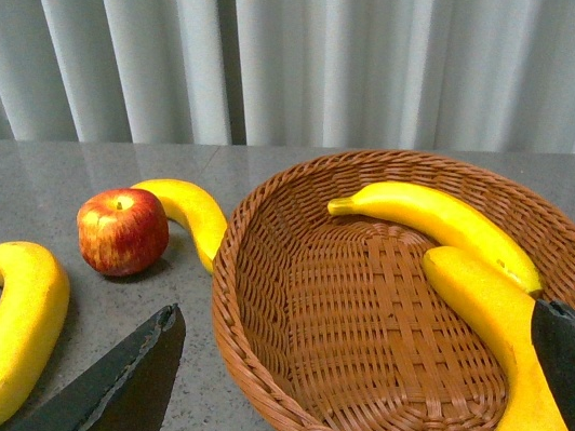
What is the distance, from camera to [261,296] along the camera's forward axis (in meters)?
0.298

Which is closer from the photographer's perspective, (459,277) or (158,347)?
(158,347)

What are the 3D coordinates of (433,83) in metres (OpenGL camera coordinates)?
(0.209, 0.188, -0.602)

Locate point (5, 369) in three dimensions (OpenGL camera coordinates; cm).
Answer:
(-15.9, -8.8, -25.0)

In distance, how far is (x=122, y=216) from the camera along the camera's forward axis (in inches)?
13.73

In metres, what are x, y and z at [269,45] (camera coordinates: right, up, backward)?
(-0.024, 0.232, -0.588)

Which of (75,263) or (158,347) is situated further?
(75,263)

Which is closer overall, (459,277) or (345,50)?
(459,277)

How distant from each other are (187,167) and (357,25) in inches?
11.55

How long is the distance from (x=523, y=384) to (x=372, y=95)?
493mm

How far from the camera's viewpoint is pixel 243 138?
0.657 m

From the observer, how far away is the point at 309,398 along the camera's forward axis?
251mm

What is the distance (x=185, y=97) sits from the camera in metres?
0.664

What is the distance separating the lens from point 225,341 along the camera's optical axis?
0.215m

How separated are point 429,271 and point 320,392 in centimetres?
13.1

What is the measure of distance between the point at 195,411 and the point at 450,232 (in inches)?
9.34

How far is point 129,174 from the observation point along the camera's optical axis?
560mm

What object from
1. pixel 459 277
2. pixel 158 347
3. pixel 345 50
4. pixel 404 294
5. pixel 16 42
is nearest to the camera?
pixel 158 347

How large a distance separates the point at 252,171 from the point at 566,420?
497 mm

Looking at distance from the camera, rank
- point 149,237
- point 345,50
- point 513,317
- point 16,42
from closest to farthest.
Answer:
point 513,317
point 149,237
point 345,50
point 16,42

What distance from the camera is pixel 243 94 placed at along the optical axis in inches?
24.28

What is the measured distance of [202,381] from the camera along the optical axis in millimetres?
275

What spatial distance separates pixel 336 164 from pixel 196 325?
0.198 meters
